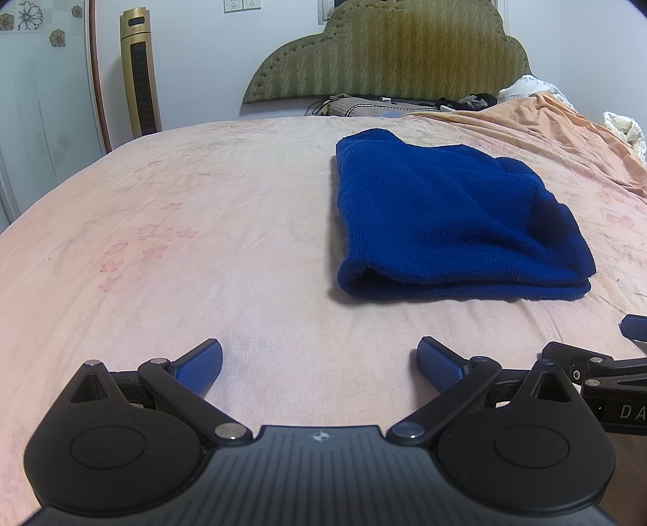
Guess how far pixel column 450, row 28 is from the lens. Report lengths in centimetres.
113.3 cm

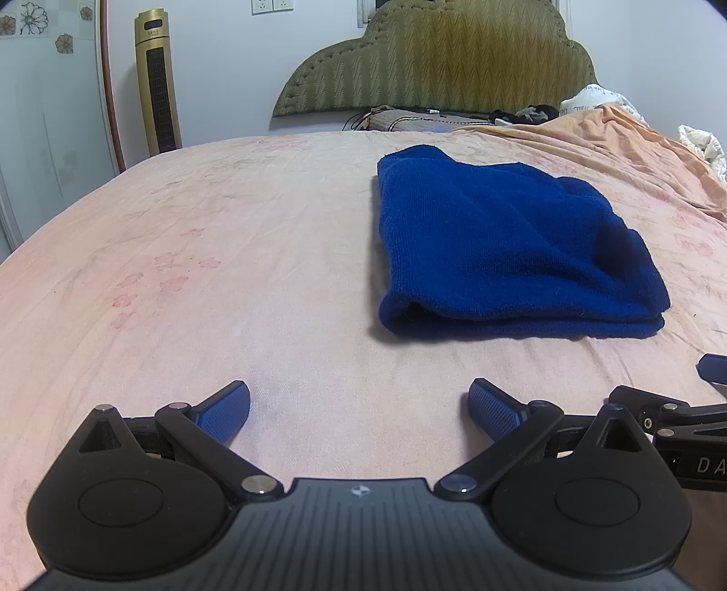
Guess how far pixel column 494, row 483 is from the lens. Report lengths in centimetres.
6.1 cm

